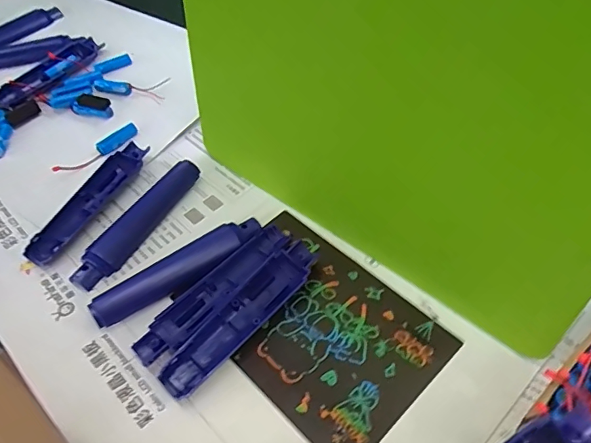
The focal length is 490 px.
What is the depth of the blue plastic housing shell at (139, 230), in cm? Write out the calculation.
Endpoints: (76, 285), (198, 167)
Actual size ≈ 16.6 cm
Size in the image = √((198 - 76)² + (285 - 167)²) = 170 px
Depth = focal length × actual size / size in the image = 490 × 16.6 / 170 = 47.8 cm
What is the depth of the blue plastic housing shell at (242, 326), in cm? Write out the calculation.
Endpoints: (167, 390), (307, 249)
Actual size ≈ 17.0 cm
Size in the image = √((307 - 167)² + (390 - 249)²) = 199 px
Depth = focal length × actual size / size in the image = 490 × 17.0 / 199 = 41.9 cm
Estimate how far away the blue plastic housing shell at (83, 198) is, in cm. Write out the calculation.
Endpoints: (141, 148), (30, 261)
Actual size ≈ 16.5 cm
Size in the image = √((141 - 30)² + (261 - 148)²) = 158 px
Depth = focal length × actual size / size in the image = 490 × 16.5 / 158 = 51.2 cm
